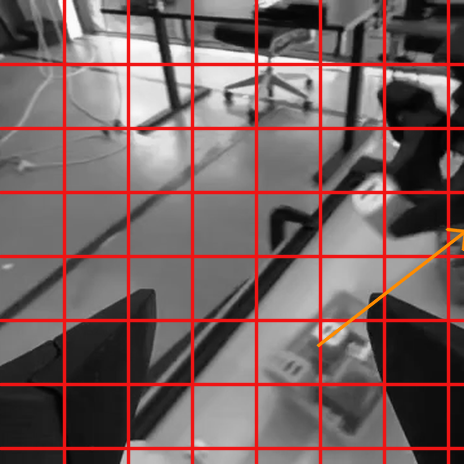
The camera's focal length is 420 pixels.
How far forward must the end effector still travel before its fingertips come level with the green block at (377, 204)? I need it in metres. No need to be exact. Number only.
0.19

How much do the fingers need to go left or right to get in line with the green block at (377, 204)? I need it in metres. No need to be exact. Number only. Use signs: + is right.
+0.10

